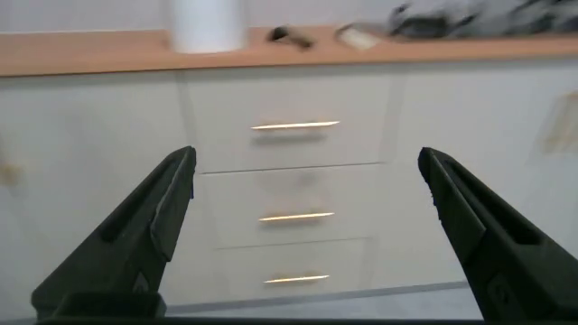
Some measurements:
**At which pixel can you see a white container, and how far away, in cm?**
(206, 23), 50.9 centimeters

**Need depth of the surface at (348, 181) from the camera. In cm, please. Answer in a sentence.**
The camera is separated from the surface at (348, 181) by 71.7 centimeters.

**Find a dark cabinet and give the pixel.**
I don't see the dark cabinet anywhere in the frame.

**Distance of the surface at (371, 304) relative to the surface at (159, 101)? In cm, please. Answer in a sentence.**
The direct distance between the surface at (159, 101) and the surface at (371, 304) works out to 85.3 centimeters.

